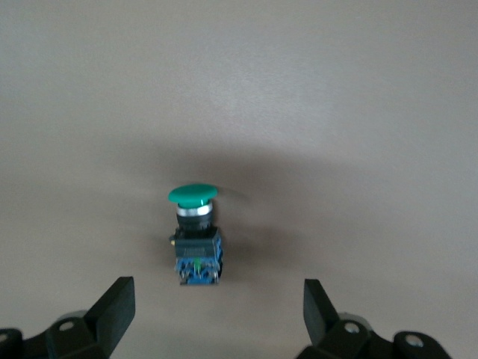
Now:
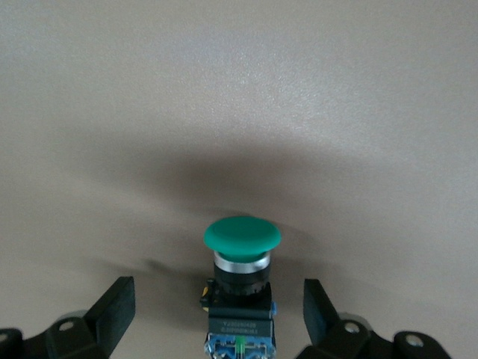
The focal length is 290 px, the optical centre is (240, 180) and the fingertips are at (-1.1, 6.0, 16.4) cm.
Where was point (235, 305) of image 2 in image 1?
[190, 237]
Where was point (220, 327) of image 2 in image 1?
[183, 253]
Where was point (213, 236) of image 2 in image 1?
[175, 194]
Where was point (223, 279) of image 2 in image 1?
[182, 221]
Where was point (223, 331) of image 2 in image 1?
[185, 255]
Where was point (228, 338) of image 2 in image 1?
[189, 260]
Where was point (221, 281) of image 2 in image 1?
[181, 223]
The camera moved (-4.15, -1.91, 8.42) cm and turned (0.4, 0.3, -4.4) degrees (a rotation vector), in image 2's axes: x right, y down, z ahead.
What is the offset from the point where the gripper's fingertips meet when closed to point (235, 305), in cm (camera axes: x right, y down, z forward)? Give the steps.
Same point in image 1: (190, 237)
Lens distortion: small
Without the rotation = (190, 237) rotated by (-0.4, -0.3, 4.4) degrees = (184, 235)
Disparity in y = 235 - 305 = -70 px
Pixels from centre = 235 - 180 = 55 px
Depth = (focal length · move down - pixels from centre · move ahead) / disparity = (290 · (-1.91) - 55 · 8.42) / (-70) = (-553.9 - 463.1) / (-70) = -1017 / (-70) = 14.5 cm
Right of the camera = (x - centre x) · depth / focal length = (235 - 240) · 14.5 / 290 = -0.2 cm
Down from the camera = (y - centre y) · depth / focal length = (305 - 180) · 14.5 / 290 = 6.2 cm
From the fingertips = (right, down, depth) - fingertips = (-0.2, 6.2, 14.5) - (-1.1, 6.0, 16.4) = (0.9, 0.2, -1.9) cm
Would the fingertips close on that exact spot? yes
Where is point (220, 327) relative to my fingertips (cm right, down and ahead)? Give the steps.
Same point in image 1: (183, 253)
Lens distortion: small
Without the rotation = (183, 253) rotated by (-0.4, -0.3, 4.4) degrees = (176, 251)
Disparity in y = 251 - 327 = -76 px
Pixels from centre = 251 - 180 = 71 px
Depth = (focal length · move down - pixels from centre · move ahead) / disparity = (290 · (-1.91) - 71 · 8.42) / (-76) = (-553.9 - 597.82) / (-76) = -1151.72 / (-76) = 15.2 cm
Right of the camera = (x - centre x) · depth / focal length = (220 - 240) · 15.2 / 290 = -1.0 cm
Down from the camera = (y - centre y) · depth / focal length = (327 - 180) · 15.2 / 290 = 7.7 cm
From the fingertips = (right, down, depth) - fingertips = (-1.0, 7.7, 15.2) - (-1.1, 6.0, 16.4) = (0.1, 1.7, -1.2) cm
Would the fingertips close on that exact spot? maybe
